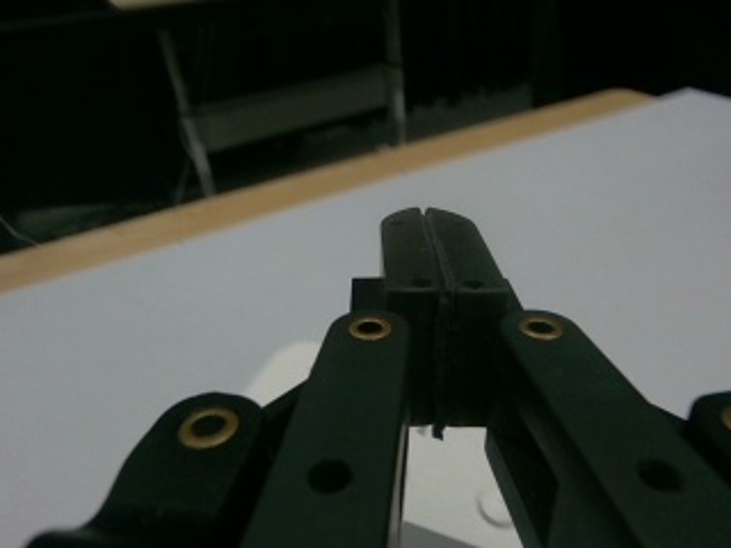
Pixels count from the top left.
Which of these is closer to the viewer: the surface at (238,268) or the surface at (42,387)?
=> the surface at (42,387)
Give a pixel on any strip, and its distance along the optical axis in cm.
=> (453,480), 18.1 cm
